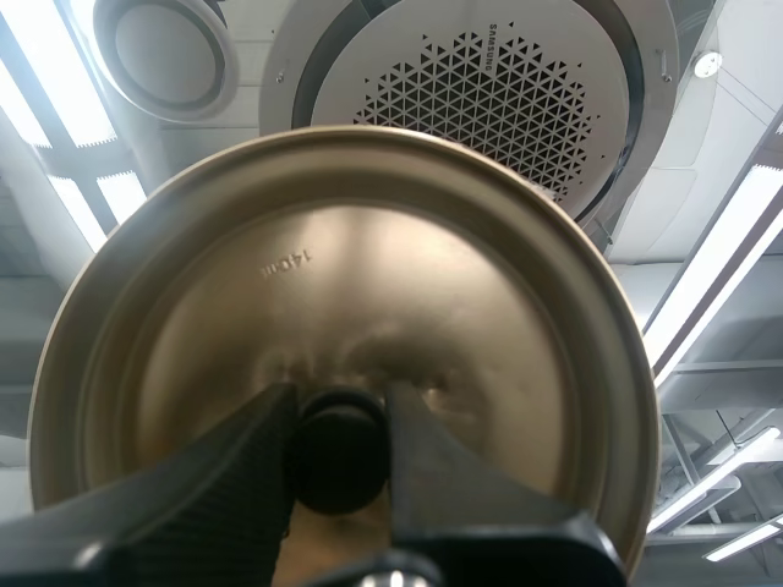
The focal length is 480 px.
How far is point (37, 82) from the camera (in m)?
0.94
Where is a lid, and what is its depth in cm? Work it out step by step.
Location: (313, 257)
Endpoints: (65, 302), (645, 362)
Span in pixels = sqrt((645 - 65)**2 + (362 - 302)**2) = 583 px
True span ~ 16.5 cm
Depth = focal length * true span / span in pixels = 480 * 16.5 / 583 = 13.6 cm
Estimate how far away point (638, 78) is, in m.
1.03
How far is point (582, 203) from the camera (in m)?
1.23
